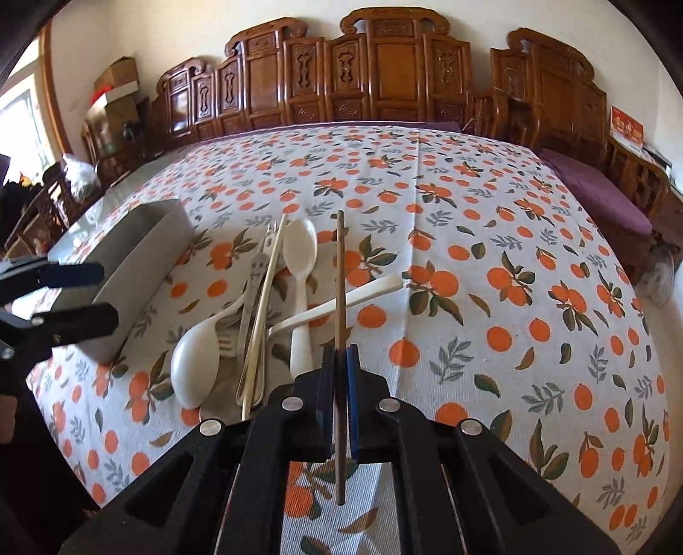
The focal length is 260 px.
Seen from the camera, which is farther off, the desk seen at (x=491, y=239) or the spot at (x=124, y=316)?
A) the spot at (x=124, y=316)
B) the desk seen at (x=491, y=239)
B) the desk seen at (x=491, y=239)
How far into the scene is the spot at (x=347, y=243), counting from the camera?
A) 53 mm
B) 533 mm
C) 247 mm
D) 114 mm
C) 247 mm
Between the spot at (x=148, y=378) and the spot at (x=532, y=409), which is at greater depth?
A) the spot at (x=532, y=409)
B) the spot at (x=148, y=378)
B) the spot at (x=148, y=378)
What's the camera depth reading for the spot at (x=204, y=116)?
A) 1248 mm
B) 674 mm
A) 1248 mm
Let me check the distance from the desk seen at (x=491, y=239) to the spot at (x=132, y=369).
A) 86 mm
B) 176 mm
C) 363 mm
C) 363 mm
